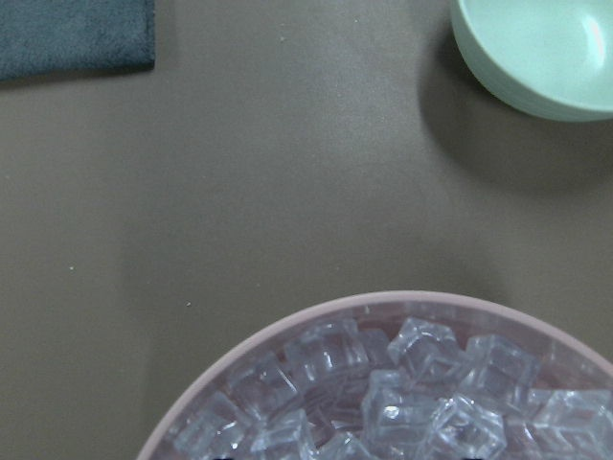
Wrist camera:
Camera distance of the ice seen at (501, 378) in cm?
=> Roughly 16.8 cm from the viewpoint.
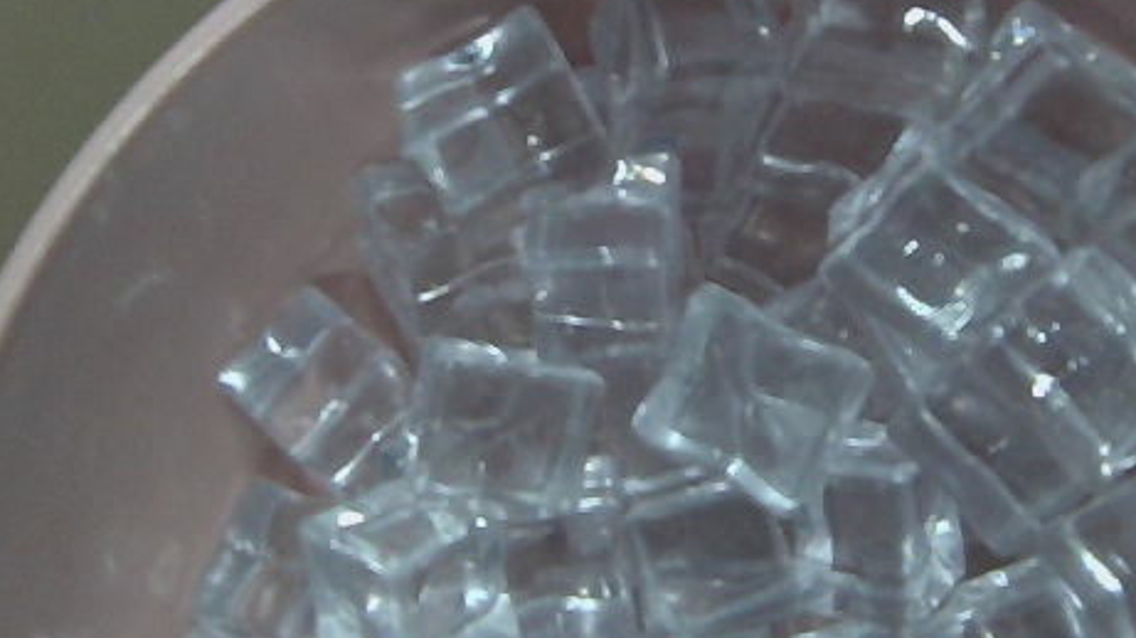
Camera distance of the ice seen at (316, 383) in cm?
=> Roughly 16.3 cm from the viewpoint.
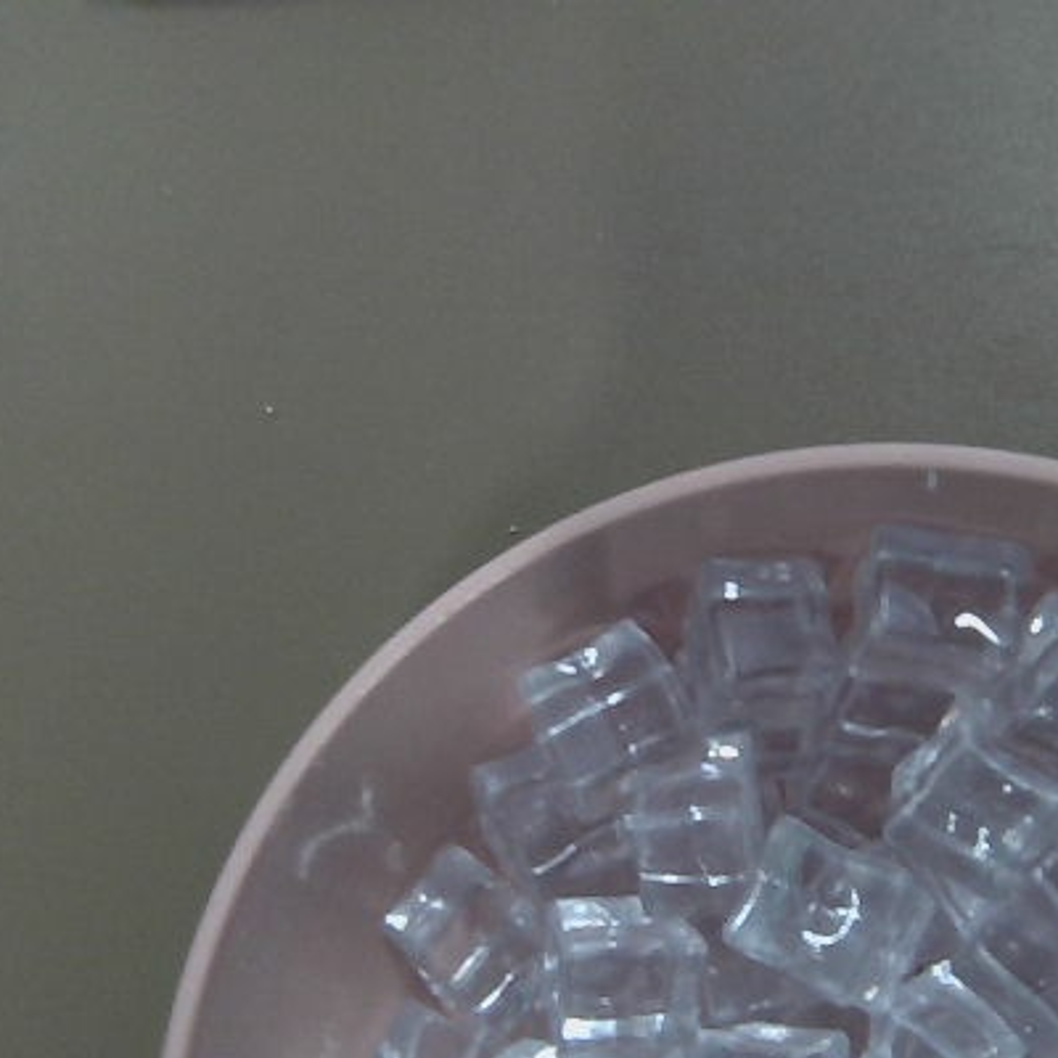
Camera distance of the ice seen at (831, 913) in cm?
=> Roughly 19.9 cm from the viewpoint.
